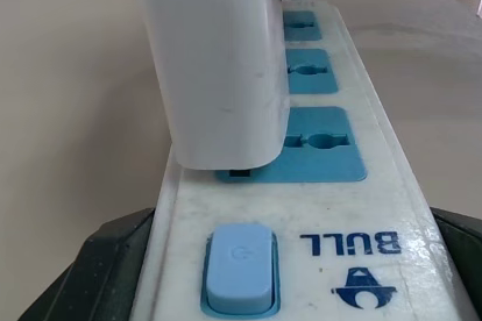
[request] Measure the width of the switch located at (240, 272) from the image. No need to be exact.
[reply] 12mm
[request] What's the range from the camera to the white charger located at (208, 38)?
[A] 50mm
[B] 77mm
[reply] B
